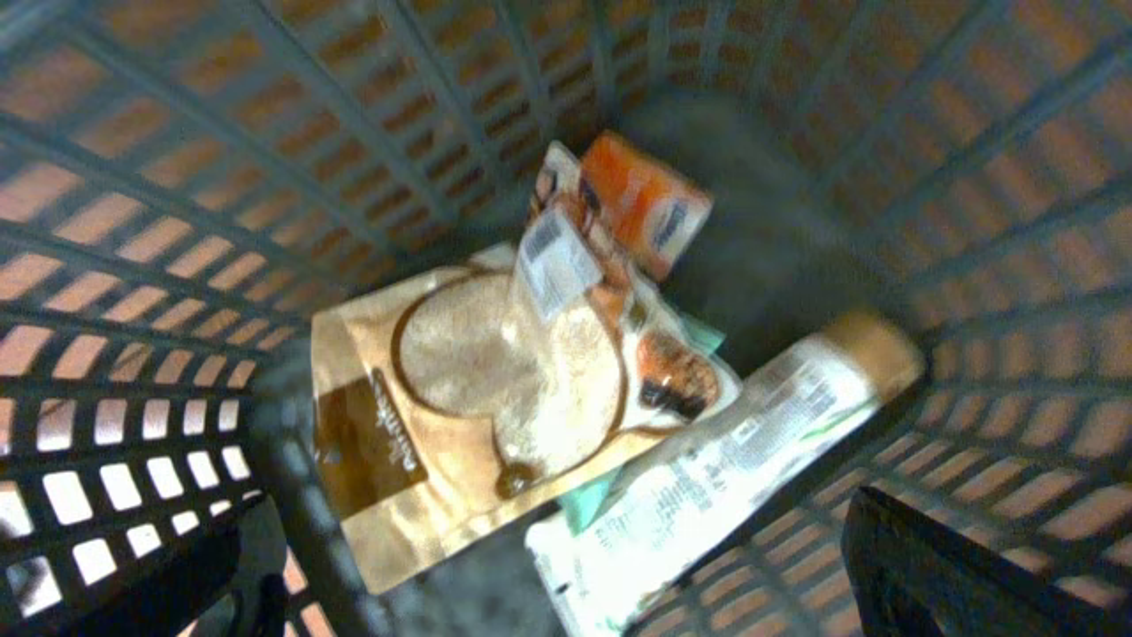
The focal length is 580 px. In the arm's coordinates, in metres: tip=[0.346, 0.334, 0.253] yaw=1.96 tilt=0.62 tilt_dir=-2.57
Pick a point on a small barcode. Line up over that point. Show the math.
Small barcode: at (543, 236)
Where the gripper would land: (614, 451)
Error right in the picture: about -0.037 m
Error up in the picture: about 0.108 m
Picture right, in the arm's axes = (cos(yaw), sin(yaw)) = (cos(1.96), sin(1.96)) = (-0.379, 0.925)
Picture up, in the arm's axes = (-sin(yaw), cos(yaw)) = (-0.925, -0.379)
Move = error right * picture right + error up * picture up = -0.037 * (-0.379, 0.925) + 0.108 * (-0.925, -0.379) = (-0.086, -0.075) m
Target = tip + move = (0.346, 0.334) + (-0.086, -0.075) = (0.260, 0.259) m
Distance to move = sqrt((-0.086)^2 + (-0.075)^2) = 0.114 m
Lined up before moving (within 0.02 m)? 0.114 >= 0.02, so no
